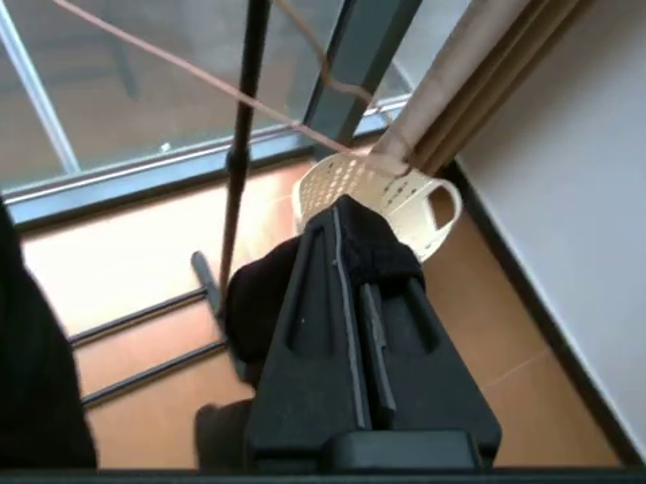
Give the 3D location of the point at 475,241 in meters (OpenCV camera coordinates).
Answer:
(0.548, -0.003, 1.599)

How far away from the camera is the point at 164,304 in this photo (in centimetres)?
121.6

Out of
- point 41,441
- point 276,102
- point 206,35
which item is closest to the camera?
point 41,441

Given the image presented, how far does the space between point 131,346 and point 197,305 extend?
20.1 cm

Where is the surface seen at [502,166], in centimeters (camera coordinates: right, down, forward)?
(57.8, -24.6, 143.4)

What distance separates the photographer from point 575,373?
1.396 meters

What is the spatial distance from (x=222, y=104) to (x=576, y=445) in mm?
1461

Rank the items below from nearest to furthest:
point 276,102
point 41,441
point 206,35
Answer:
point 41,441
point 206,35
point 276,102

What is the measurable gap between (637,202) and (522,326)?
1.770ft

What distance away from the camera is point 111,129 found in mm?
1202

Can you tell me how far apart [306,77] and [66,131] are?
2.270 feet

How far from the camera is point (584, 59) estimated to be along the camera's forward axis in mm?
1116

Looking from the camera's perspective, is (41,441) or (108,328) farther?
(108,328)

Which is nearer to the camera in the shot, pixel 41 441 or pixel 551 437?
pixel 41 441

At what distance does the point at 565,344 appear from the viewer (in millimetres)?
1407

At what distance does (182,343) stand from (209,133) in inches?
25.89

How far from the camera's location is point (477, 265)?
154.9 cm

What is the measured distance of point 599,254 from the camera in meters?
1.238

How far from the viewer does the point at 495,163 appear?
1454mm

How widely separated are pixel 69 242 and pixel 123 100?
0.454m

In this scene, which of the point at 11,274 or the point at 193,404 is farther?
the point at 193,404

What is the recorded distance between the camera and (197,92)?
1.195 meters

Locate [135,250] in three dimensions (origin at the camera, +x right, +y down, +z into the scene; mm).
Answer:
(-558, 25, 1291)
